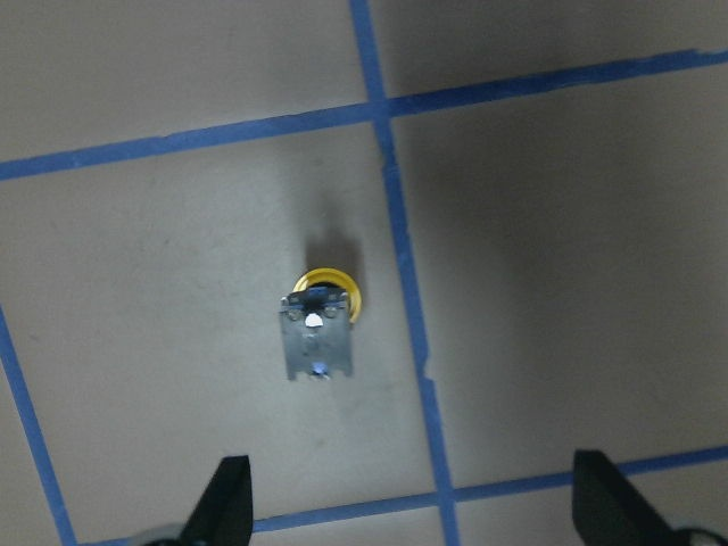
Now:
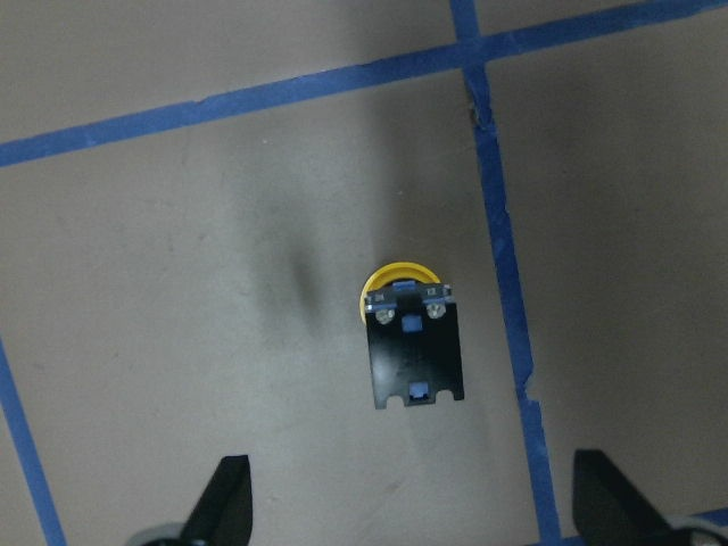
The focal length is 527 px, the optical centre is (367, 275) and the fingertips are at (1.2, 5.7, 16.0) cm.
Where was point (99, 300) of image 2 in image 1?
[86, 287]
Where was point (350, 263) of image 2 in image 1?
[285, 267]
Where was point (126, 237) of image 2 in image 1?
[106, 239]
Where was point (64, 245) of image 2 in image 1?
[59, 242]
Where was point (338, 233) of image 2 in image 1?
[275, 243]
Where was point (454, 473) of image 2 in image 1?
[372, 434]
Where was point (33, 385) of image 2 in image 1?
[30, 352]
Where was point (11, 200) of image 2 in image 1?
[17, 205]
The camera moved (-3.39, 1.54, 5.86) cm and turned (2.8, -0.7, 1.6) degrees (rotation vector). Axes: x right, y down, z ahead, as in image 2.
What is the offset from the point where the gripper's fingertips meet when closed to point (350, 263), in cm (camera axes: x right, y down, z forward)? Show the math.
Match in image 1: (285, 267)
Lens distortion: small
With the camera's turn undone = (285, 267) rotated by (-2.8, 0.7, -1.6) degrees = (292, 295)
Parallax in x = 292 - 350 = -58 px
Pixels from centre = 292 - 367 = -75 px
Depth = (focal length * move right - pixels from centre * move ahead) / parallax = (527 * (-3.39) - (-75) * 5.86) / (-58) = (-1786.53 - (-439.5)) / (-58) = -1347.03 / (-58) = 23.2 cm
Right of the camera = (x - centre x) * depth / focal length = (350 - 367) * 23.2 / 527 = -0.7 cm
Down from the camera = (y - centre y) * depth / focal length = (263 - 275) * 23.2 / 527 = -0.5 cm
Offset = (right, down, depth) - fingertips = (-0.7, -0.5, 23.2) - (1.2, 5.7, 16.0) = (-1.9, -6.2, 7.2) cm
Would the fingertips close on that exact spot? no
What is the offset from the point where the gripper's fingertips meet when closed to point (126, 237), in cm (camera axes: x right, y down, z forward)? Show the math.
Match in image 1: (106, 239)
Lens distortion: small
With the camera's turn undone = (106, 239) rotated by (-2.8, 0.7, -1.6) degrees = (114, 272)
Parallax in y = 272 - 237 = 35 px
Pixels from centre = 272 - 275 = -3 px
Depth = (focal length * move down - pixels from centre * move ahead) / parallax = (527 * 1.54 - (-3) * 5.86) / 35 = (811.58 - (-17.58)) / 35 = 829.16 / 35 = 23.7 cm
Right of the camera = (x - centre x) * depth / focal length = (126 - 367) * 23.7 / 527 = -10.8 cm
Down from the camera = (y - centre y) * depth / focal length = (237 - 275) * 23.7 / 527 = -1.7 cm
Offset = (right, down, depth) - fingertips = (-10.8, -1.7, 23.7) - (1.2, 5.7, 16.0) = (-12.0, -7.4, 7.7) cm
Would the fingertips close on that exact spot? no
